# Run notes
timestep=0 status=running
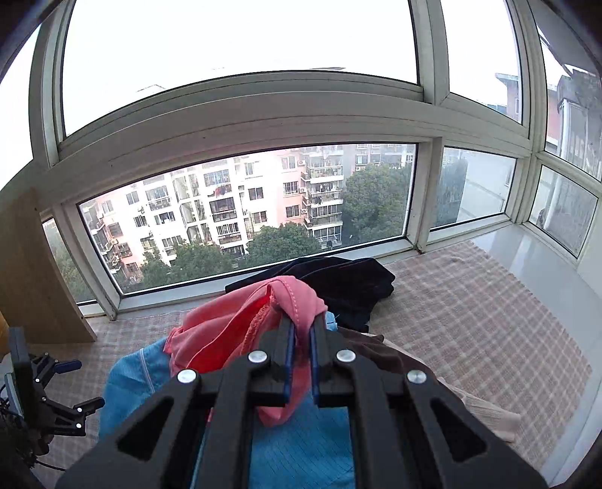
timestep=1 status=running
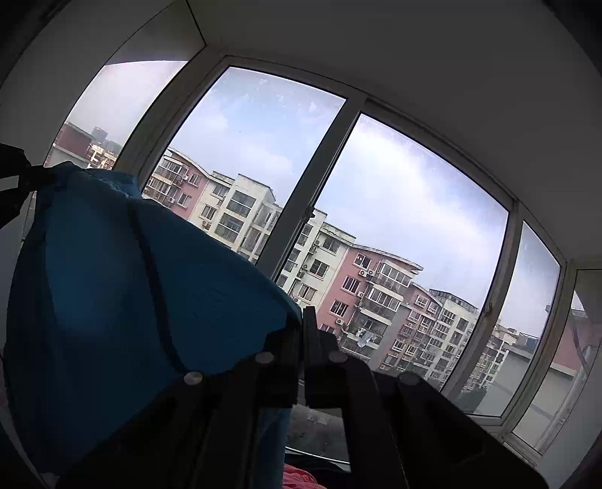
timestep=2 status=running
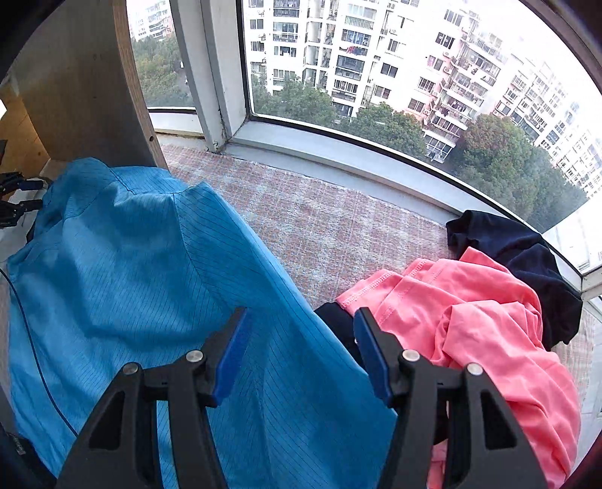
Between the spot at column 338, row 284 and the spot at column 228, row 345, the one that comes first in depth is the spot at column 228, row 345.
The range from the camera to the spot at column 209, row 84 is 20.1 cm.
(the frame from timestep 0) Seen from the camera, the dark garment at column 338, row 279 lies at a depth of 47.4 cm.
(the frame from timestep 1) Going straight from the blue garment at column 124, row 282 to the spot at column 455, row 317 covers 87.4 cm.
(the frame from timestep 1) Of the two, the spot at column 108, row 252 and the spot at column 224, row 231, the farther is the spot at column 224, row 231.
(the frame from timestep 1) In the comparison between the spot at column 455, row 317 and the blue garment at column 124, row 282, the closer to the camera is the blue garment at column 124, row 282.
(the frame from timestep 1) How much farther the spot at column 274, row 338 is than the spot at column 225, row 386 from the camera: 2.9 cm.
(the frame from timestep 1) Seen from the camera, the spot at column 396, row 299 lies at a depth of 65.4 cm.
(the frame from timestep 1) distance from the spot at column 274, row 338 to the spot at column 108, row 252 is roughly 12.9 cm
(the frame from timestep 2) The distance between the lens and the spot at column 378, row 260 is 25.6 cm.
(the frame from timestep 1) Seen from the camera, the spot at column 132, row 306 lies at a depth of 11.0 cm.
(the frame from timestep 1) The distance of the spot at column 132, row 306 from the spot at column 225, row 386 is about 9.2 cm.
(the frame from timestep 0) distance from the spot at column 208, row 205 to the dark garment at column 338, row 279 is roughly 31.7 cm
